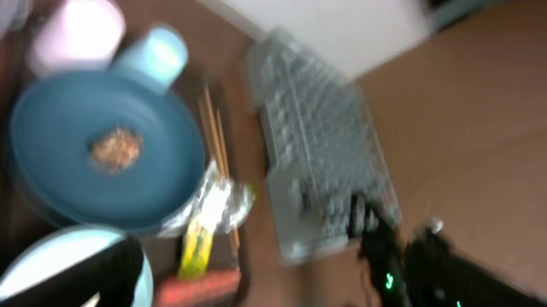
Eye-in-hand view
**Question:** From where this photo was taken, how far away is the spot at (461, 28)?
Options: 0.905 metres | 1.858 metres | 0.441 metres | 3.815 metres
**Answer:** 0.905 metres

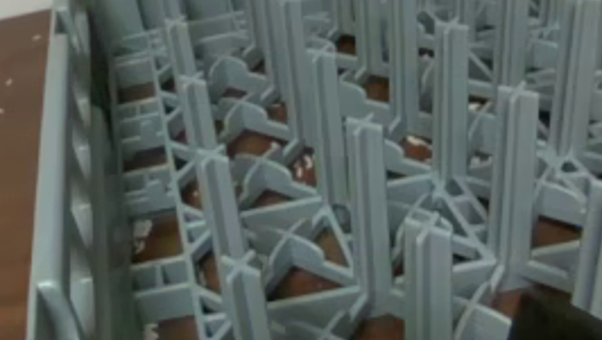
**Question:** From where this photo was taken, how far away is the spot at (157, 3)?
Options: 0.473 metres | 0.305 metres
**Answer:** 0.473 metres

